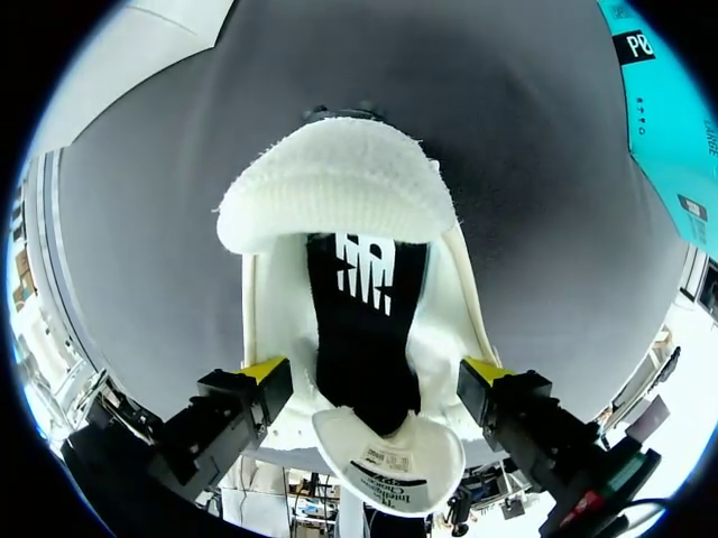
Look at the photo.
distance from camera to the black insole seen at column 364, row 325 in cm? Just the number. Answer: 13.7
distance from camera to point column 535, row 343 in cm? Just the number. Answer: 20.6
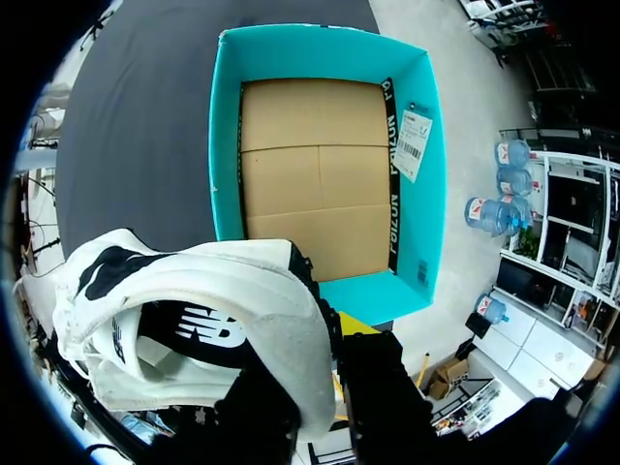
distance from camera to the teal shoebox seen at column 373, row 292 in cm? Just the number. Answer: 33.9
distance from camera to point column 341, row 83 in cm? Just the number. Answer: 30.0
